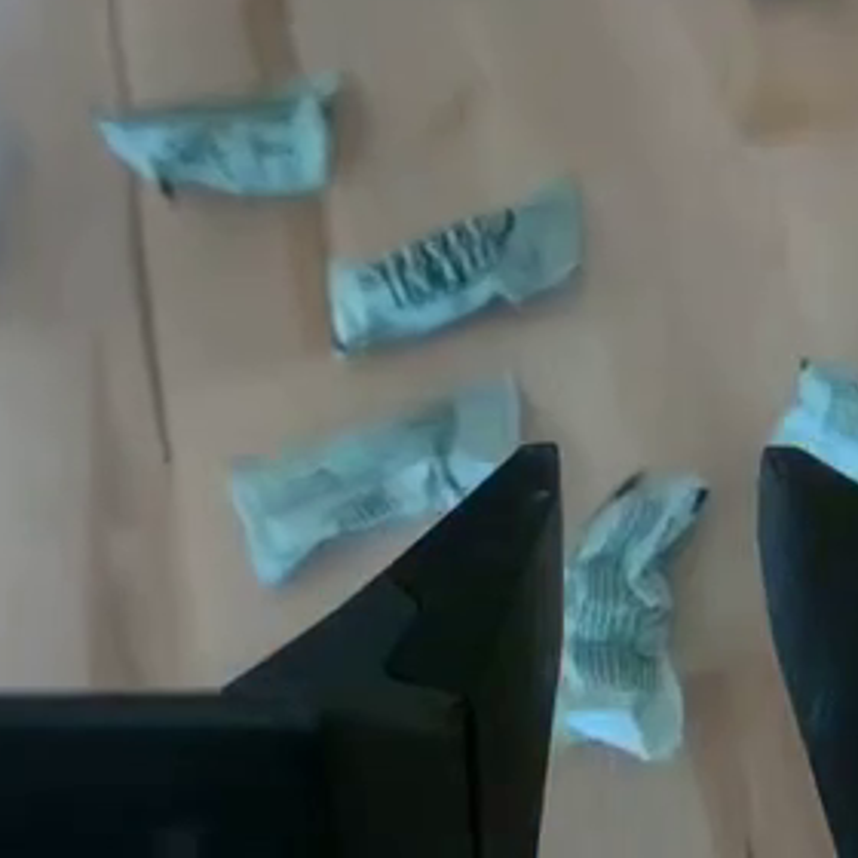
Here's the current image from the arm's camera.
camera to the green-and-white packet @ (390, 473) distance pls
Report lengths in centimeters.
18.4 centimeters
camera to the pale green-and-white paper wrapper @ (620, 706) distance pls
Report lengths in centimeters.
16.4 centimeters
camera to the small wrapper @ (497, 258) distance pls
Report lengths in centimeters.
19.1 centimeters
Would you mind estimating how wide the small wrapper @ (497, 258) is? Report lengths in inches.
0.7 inches
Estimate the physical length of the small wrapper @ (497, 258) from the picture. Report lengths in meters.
0.052 meters
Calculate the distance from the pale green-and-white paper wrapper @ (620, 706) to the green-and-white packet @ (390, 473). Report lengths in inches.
2.3 inches
